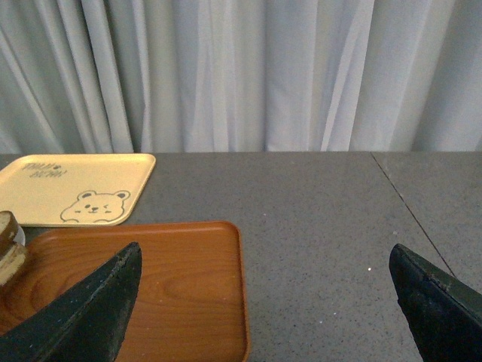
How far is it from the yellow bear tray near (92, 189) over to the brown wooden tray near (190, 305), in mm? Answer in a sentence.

The estimated distance from the brown wooden tray near (190, 305) to the yellow bear tray near (92, 189) is 333 mm.

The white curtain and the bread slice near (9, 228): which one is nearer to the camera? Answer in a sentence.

Of the white curtain and the bread slice near (9, 228), nearest the camera position is the bread slice.

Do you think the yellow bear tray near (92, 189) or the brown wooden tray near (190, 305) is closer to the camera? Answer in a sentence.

Of the yellow bear tray near (92, 189) and the brown wooden tray near (190, 305), the one in front from the camera's view is the brown wooden tray.

